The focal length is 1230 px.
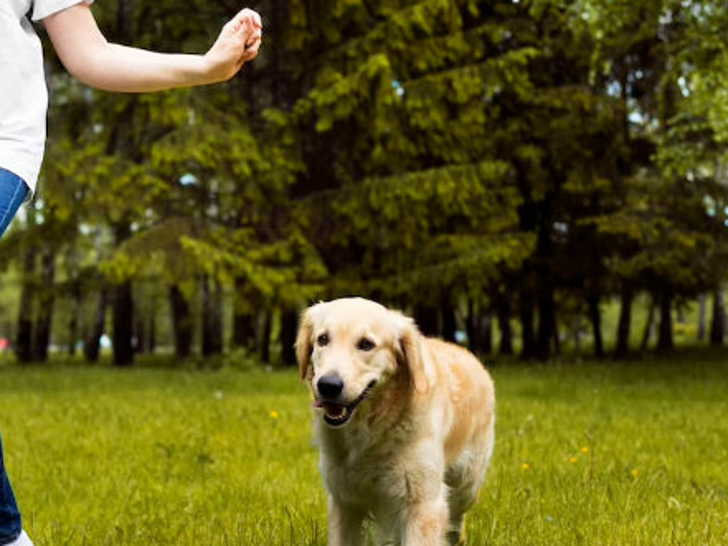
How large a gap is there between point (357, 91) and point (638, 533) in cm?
1401

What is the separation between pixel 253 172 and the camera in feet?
59.6

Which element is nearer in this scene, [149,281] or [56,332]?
[149,281]

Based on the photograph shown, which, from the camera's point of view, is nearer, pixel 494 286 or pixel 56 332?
pixel 494 286

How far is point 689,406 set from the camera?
10.6 m

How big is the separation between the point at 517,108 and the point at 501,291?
3.10 metres

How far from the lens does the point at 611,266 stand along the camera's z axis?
2004 centimetres

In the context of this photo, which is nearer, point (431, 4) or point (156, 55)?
point (156, 55)

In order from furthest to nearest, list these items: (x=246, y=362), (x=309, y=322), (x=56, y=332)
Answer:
(x=56, y=332)
(x=246, y=362)
(x=309, y=322)

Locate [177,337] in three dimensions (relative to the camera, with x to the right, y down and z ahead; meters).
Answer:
(-4.14, 1.44, 27.00)

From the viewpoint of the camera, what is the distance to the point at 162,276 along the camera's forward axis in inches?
670

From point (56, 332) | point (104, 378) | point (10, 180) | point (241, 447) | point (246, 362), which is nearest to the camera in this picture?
point (10, 180)

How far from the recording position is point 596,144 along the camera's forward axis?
20.8 m

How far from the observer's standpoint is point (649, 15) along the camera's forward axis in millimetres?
18746

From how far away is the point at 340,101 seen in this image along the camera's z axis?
18271mm

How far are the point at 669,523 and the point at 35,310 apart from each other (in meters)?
16.8

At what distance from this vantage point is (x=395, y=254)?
18.9 m

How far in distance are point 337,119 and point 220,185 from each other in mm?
2211

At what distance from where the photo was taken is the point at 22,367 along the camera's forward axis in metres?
19.5

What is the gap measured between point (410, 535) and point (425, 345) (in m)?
0.66

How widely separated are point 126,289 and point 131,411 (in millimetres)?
11335

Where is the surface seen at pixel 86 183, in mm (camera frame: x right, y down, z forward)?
(-3894, -1255, 16906)

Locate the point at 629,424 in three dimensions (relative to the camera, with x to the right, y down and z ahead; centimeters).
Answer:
(181, 105, 882)
